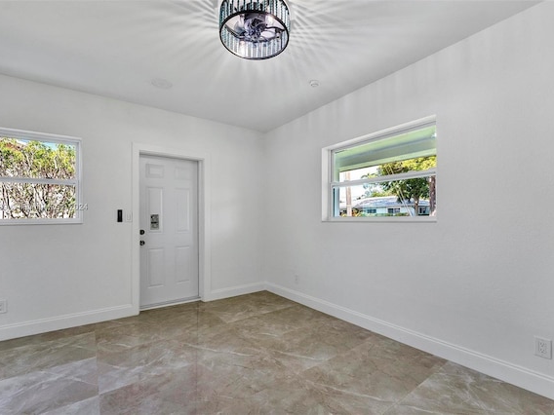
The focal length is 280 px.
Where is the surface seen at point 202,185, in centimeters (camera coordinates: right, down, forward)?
(-106, -31, 405)

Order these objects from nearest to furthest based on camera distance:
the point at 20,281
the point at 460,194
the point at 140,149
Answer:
the point at 460,194, the point at 20,281, the point at 140,149

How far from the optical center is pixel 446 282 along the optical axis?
7.82 feet

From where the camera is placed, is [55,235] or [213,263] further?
[213,263]

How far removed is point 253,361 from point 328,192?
213 centimetres

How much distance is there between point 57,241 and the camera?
3000 mm

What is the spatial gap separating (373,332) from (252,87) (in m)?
2.87

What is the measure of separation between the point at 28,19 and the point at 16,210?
1841mm

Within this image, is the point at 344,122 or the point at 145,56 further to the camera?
the point at 344,122

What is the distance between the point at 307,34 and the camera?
2.21 meters

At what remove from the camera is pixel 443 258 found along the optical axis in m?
2.41

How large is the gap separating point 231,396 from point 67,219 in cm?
256

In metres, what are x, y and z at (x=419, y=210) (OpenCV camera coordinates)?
(1.35, 0.03, 2.69)

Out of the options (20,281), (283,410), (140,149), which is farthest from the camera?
(140,149)

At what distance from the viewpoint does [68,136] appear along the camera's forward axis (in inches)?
121

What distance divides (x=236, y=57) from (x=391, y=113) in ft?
5.13

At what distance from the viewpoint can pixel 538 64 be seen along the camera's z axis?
193cm

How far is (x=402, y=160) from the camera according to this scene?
283cm

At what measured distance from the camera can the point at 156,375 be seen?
2.12m

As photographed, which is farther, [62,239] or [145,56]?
[62,239]

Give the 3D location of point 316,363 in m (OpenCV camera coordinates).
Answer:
(0.32, 1.26, 2.30)

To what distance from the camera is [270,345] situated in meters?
2.62

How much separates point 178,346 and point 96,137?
246 centimetres
